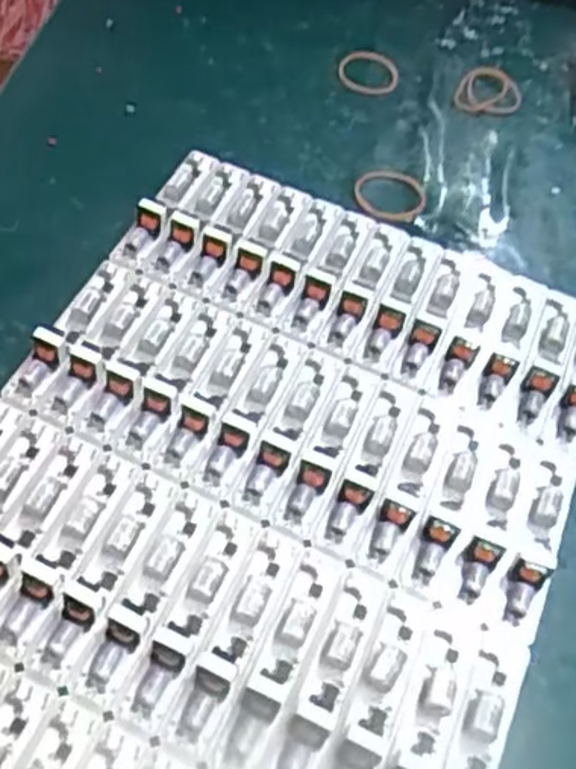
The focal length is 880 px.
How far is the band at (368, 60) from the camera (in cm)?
44.2
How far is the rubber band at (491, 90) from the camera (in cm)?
43.3
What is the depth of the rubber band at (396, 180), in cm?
38.7
